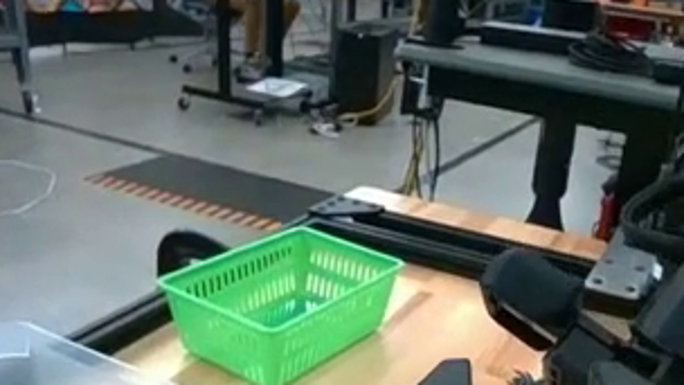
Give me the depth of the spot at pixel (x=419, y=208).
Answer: 2.7 ft.
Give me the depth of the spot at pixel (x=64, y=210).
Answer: 10.2 ft.
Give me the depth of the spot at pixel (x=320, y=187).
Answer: 11.3 ft.
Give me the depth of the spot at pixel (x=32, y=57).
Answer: 18.8 ft.
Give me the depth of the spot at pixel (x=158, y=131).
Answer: 13.8 ft.
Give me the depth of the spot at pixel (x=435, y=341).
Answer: 1.9 ft.
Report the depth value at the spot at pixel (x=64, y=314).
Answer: 7.6 ft.
